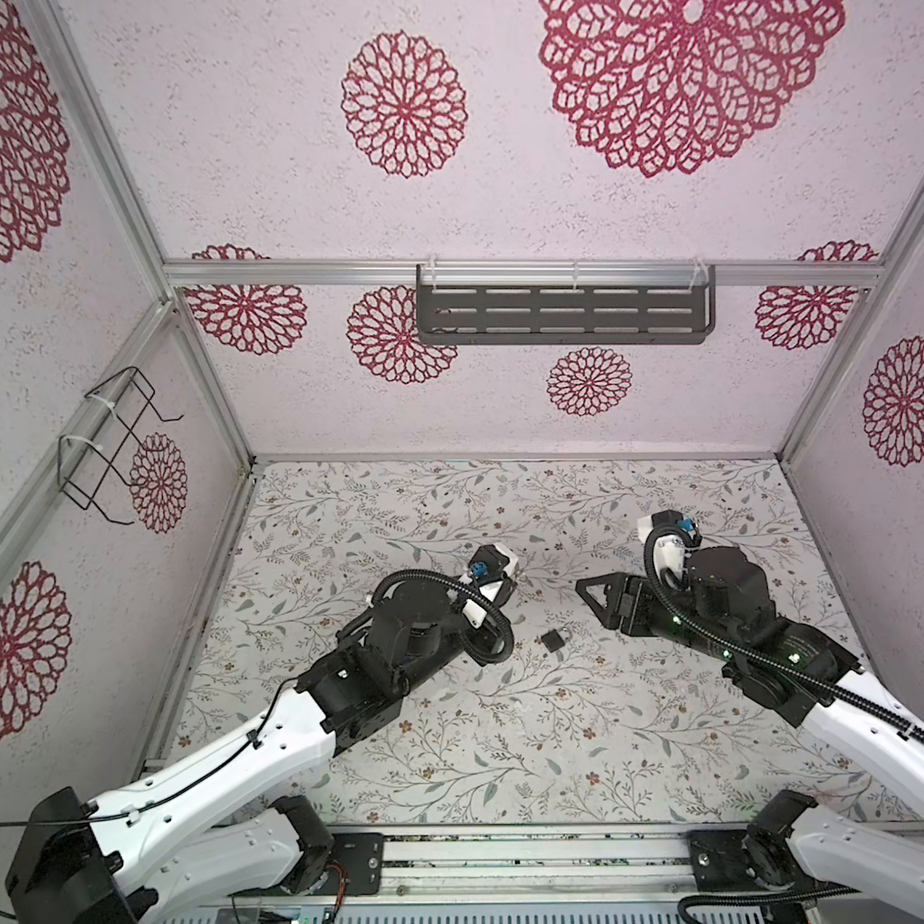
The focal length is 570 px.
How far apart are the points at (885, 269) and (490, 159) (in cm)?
66.3
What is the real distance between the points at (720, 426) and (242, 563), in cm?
101.2
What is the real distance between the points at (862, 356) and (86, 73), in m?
1.28
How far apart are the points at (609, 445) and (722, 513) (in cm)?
28.2
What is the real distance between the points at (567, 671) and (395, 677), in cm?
45.1
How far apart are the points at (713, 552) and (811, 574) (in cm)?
62.2
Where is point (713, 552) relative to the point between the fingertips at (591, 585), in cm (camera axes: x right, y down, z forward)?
9.1, -5.4, -16.9
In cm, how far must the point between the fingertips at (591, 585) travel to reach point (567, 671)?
25.7
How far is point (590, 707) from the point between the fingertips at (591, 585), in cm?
26.2
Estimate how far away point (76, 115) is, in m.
0.75
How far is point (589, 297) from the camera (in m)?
0.95
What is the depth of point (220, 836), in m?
0.56
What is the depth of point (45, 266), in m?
0.72
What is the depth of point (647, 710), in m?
0.89
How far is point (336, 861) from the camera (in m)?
0.75
